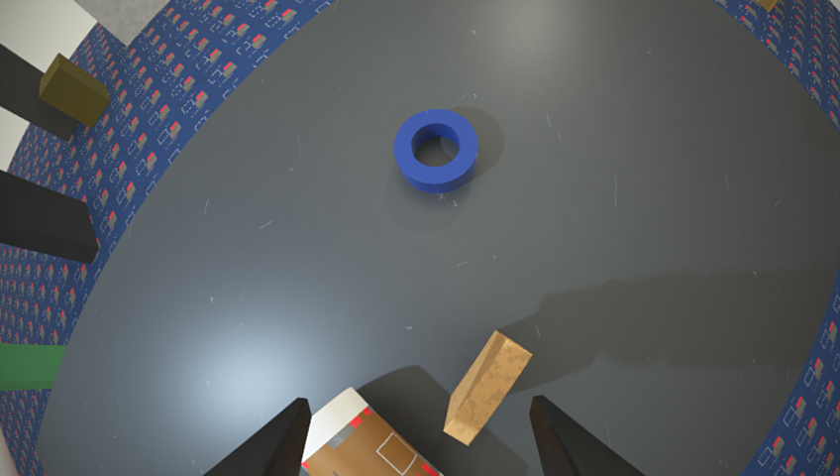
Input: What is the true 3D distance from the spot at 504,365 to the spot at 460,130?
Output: 14.8 cm
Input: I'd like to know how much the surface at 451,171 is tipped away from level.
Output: 0°
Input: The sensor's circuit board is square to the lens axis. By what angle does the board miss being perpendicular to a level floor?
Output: 76°
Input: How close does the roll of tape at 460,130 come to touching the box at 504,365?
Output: 9.5 cm
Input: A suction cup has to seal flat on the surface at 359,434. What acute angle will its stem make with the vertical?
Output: 50°
